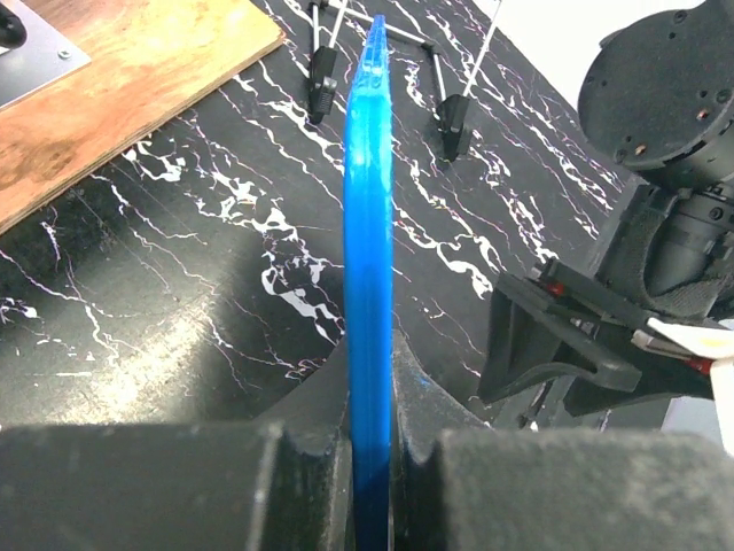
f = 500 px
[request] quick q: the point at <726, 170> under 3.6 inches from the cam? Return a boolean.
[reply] false
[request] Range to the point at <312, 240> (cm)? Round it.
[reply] 40 centimeters from the camera.
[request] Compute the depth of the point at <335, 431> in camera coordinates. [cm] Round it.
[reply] Close to 7 centimeters.
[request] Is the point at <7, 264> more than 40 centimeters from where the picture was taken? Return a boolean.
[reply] false
